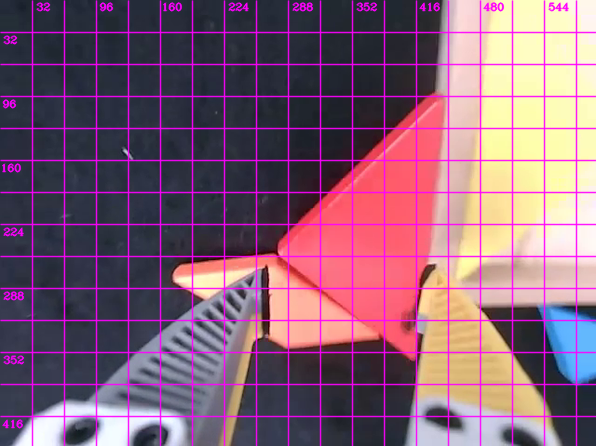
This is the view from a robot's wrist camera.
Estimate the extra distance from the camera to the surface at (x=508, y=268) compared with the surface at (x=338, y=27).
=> 2.9 centimeters
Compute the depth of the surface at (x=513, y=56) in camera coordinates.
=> 11.3 centimeters
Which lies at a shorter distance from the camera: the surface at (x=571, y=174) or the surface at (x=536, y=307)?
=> The surface at (x=571, y=174)
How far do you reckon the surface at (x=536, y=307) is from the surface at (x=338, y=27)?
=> 12.2 centimeters
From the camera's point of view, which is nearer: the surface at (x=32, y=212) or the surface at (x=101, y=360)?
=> The surface at (x=32, y=212)
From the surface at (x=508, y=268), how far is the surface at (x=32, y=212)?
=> 15.9 centimeters
